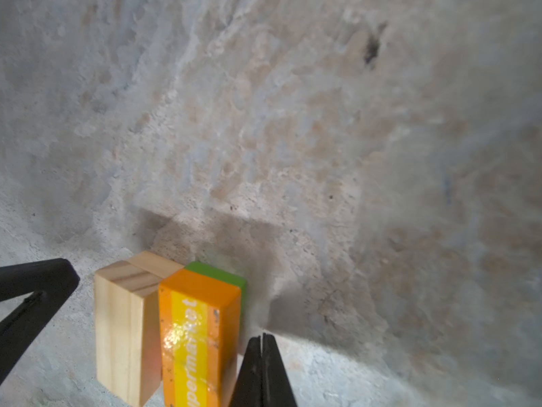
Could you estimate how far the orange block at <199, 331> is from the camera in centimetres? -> Approx. 7.8 cm.
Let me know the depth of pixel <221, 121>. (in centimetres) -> Approx. 9.6 cm.
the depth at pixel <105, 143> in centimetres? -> Approx. 11.9 cm.
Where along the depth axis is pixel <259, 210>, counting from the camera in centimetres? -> Approx. 9.6 cm.
